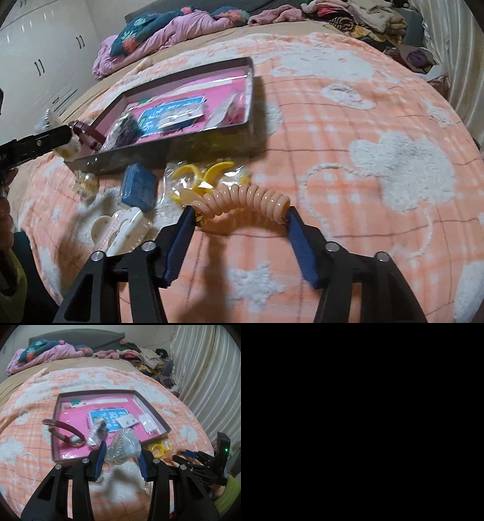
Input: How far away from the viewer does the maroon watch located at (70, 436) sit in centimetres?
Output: 19
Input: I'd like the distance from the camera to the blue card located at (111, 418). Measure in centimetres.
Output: 27
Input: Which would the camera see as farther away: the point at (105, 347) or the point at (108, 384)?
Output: point at (105, 347)
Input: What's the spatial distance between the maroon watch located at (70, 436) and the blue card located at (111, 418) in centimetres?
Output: 13
